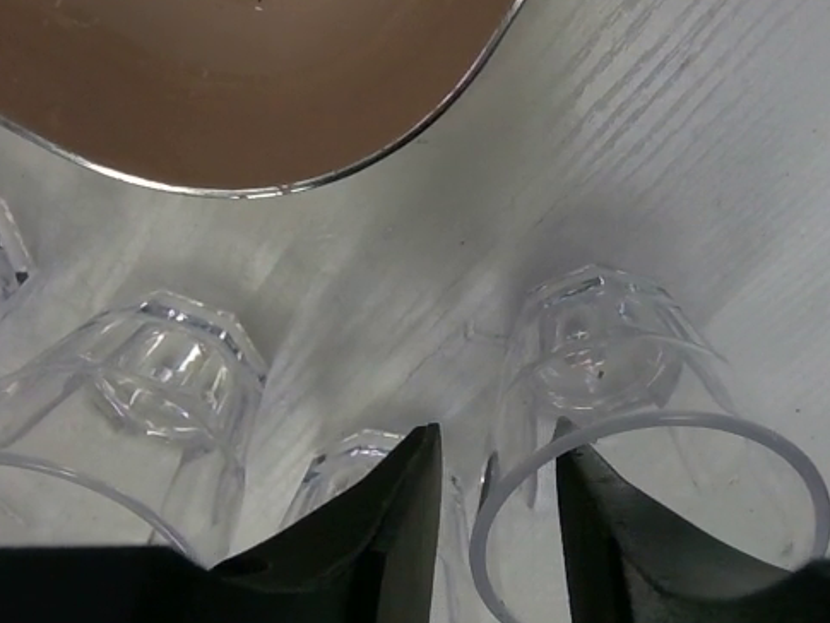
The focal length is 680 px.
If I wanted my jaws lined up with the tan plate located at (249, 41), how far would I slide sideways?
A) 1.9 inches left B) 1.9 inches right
A
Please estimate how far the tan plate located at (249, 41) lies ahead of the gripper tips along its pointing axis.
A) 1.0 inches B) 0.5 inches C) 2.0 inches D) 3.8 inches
C
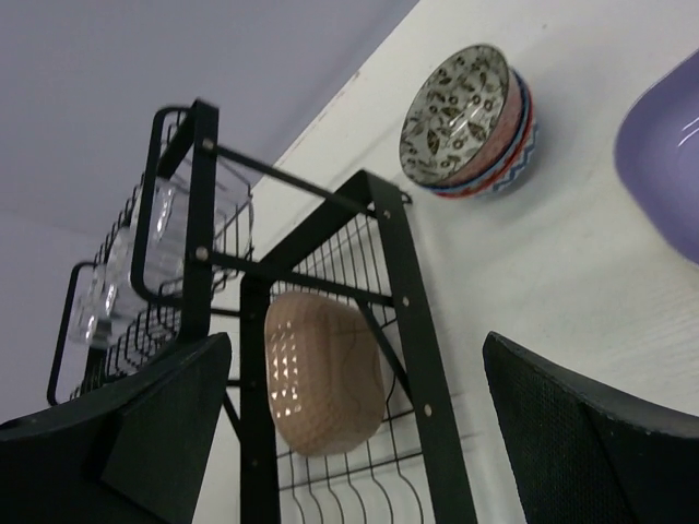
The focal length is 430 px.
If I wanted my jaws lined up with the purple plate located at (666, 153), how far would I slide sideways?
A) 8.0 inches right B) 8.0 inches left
A
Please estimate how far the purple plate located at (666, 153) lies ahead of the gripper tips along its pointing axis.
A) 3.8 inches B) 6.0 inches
B
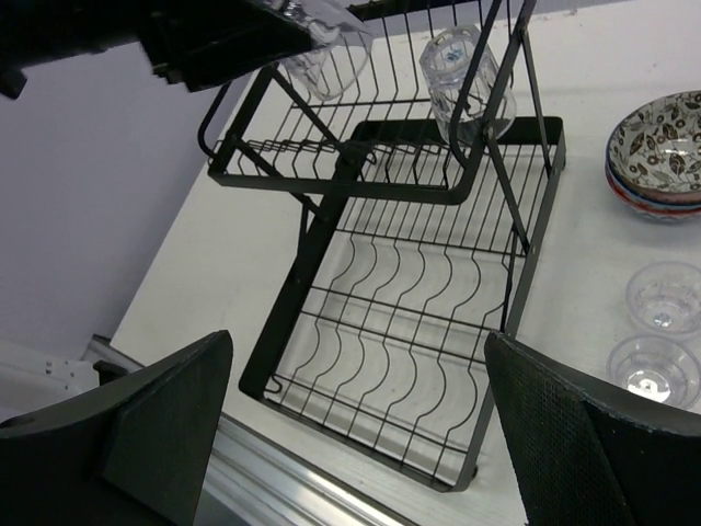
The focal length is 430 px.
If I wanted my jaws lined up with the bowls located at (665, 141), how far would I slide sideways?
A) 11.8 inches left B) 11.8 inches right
B
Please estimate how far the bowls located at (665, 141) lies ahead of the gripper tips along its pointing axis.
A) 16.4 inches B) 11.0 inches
B
